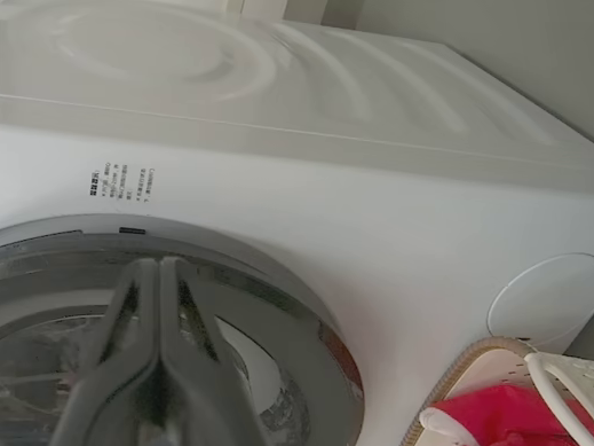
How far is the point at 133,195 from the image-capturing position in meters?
0.41

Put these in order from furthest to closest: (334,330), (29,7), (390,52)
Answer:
1. (390,52)
2. (29,7)
3. (334,330)

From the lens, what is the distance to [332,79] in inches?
25.04

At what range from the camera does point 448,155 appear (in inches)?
19.81

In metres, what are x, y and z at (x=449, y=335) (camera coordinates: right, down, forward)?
(0.132, 0.102, 0.566)

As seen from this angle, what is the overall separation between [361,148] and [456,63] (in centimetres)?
42.8

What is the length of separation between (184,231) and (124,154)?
7.5cm

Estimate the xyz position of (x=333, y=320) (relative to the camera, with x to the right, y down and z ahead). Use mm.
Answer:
(27, 79, 483)

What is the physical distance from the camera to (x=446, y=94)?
0.68m

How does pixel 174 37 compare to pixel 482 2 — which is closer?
pixel 174 37

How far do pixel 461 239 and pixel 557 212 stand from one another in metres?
0.08

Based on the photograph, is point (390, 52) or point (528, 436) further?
point (390, 52)

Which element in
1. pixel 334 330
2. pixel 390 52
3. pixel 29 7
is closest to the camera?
pixel 334 330

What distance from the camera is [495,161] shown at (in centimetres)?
51.9

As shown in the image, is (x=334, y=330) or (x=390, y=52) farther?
(x=390, y=52)

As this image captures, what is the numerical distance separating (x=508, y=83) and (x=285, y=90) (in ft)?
1.14

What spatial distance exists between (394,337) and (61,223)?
317 millimetres

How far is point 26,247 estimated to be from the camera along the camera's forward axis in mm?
384

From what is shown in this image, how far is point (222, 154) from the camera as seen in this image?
0.41 meters

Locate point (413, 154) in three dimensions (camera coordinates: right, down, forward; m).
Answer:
(0.087, -0.054, 0.485)

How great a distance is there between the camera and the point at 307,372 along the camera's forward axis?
1.614ft

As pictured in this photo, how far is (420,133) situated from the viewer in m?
0.53

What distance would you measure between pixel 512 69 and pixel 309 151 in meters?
0.44
